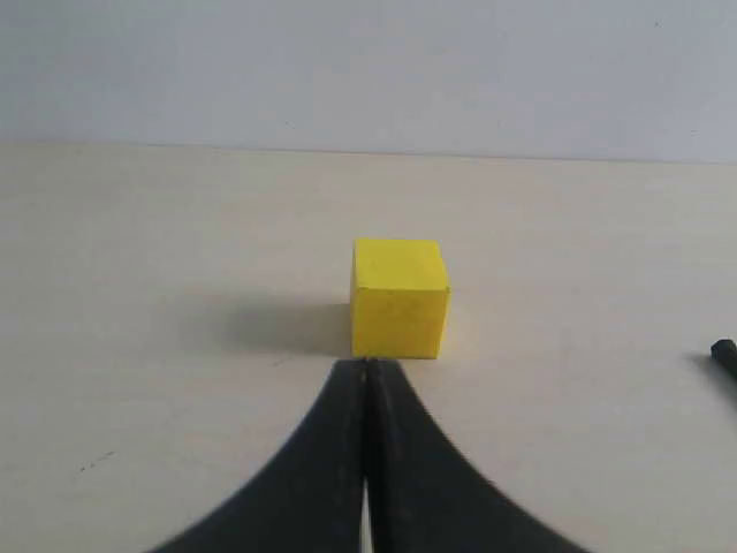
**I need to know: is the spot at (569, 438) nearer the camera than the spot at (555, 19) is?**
yes

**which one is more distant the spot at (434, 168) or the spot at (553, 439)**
the spot at (434, 168)

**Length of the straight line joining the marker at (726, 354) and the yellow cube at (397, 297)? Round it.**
24 centimeters

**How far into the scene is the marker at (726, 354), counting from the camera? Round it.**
40 centimeters

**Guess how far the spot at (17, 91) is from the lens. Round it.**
65 centimeters

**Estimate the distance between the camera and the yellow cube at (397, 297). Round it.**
36 centimeters

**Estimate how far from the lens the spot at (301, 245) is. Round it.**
50 centimeters

